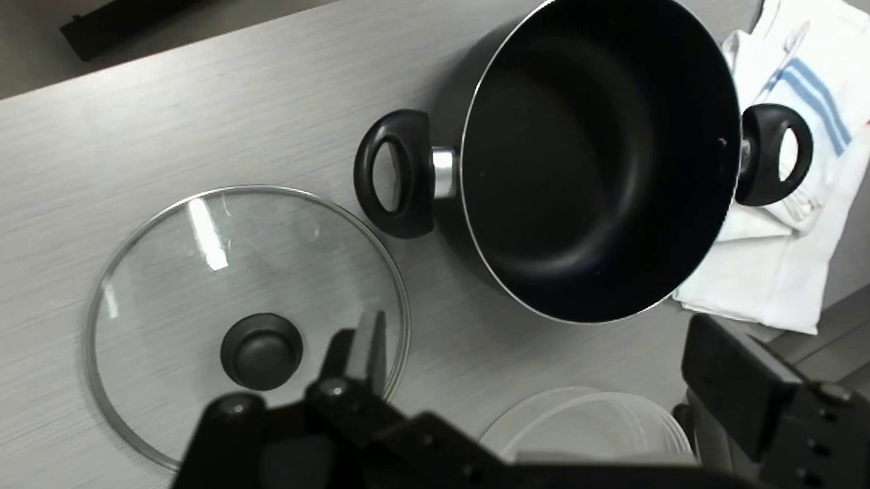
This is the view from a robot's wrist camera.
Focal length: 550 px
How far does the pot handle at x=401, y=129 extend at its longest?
7.6 centimeters
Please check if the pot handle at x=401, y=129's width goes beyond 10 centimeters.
no
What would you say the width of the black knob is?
5.9 centimeters
